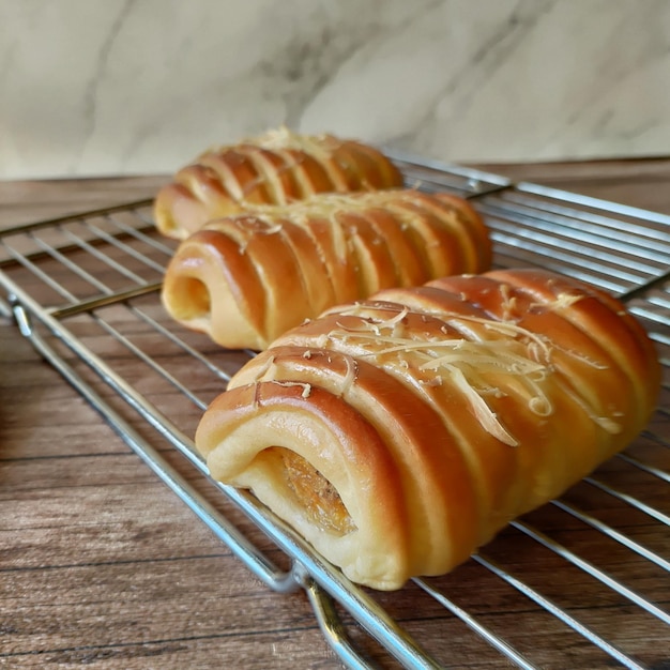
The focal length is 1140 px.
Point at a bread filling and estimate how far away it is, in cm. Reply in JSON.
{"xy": [315, 493], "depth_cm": 27.6}
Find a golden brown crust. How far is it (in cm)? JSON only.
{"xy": [434, 414], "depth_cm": 26.1}
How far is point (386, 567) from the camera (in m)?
0.26
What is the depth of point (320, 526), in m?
0.27
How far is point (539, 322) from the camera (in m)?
0.30
